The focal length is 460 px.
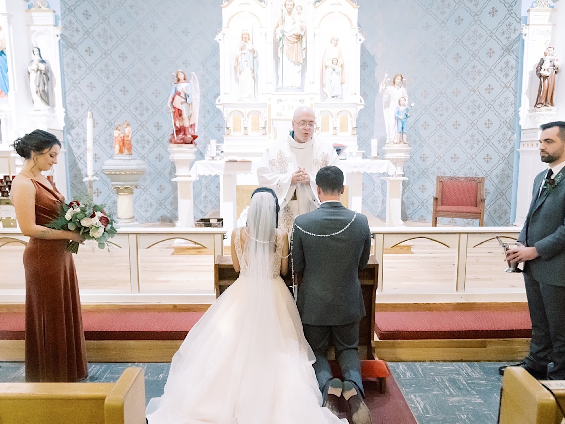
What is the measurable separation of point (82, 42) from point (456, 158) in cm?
772

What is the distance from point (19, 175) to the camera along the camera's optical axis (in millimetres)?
2887

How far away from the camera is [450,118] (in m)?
9.20

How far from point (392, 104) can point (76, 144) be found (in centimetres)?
618

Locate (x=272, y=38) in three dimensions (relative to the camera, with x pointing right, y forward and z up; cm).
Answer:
(-17, 825, 308)

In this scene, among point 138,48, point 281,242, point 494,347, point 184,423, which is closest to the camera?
point 184,423

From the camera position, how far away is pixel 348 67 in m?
8.43

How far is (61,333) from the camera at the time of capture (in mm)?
3099

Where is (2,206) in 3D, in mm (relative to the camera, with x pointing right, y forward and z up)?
(-3679, 6207, 67)

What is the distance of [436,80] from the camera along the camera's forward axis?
915 centimetres

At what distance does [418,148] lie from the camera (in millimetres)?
9384

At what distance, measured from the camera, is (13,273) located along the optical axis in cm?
578

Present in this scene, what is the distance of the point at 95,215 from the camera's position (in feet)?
10.2

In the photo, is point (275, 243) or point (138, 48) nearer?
point (275, 243)

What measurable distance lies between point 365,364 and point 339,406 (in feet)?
1.33

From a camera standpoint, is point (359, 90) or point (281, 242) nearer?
point (281, 242)

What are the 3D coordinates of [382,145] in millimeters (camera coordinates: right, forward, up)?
(2059, 9504, 1368)

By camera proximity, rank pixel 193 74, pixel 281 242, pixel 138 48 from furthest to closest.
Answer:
1. pixel 138 48
2. pixel 193 74
3. pixel 281 242

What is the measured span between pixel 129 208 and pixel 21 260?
252 centimetres

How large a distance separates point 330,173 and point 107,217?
5.23ft

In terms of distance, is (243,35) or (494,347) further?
(243,35)

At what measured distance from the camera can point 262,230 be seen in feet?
9.09

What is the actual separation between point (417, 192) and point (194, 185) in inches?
181
